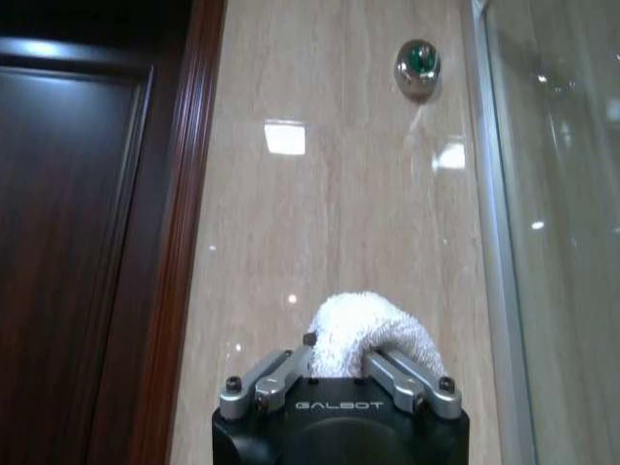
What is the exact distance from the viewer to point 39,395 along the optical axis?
560mm

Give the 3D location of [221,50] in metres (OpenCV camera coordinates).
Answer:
(-0.178, -0.274, 0.640)

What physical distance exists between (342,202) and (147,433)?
0.400 meters

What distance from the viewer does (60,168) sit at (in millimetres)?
681

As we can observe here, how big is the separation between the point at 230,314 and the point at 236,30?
43.4 cm

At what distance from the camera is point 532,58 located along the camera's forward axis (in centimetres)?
62.2

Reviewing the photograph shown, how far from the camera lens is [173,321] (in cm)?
49.0

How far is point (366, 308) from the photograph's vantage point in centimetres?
17.2

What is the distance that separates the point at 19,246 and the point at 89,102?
27.1 cm

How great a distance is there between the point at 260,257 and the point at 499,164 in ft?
1.435

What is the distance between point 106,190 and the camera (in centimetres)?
66.4

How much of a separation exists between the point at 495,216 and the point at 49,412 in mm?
812

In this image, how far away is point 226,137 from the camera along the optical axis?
59.2 cm

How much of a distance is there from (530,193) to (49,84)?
1.021 meters

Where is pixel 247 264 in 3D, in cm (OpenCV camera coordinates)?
(-10.4, 4.0, 53.1)

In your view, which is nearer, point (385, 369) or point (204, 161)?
point (385, 369)

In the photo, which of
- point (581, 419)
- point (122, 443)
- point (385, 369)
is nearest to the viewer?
point (385, 369)

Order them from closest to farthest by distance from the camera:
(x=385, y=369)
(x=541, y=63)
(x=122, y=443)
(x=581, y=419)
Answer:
(x=385, y=369) < (x=581, y=419) < (x=122, y=443) < (x=541, y=63)

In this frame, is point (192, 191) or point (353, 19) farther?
point (353, 19)

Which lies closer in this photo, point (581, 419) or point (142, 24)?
point (581, 419)

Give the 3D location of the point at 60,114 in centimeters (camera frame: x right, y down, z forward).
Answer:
(-56.1, -19.8, 71.6)

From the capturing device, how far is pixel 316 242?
0.541m

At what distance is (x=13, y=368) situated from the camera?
1.869ft
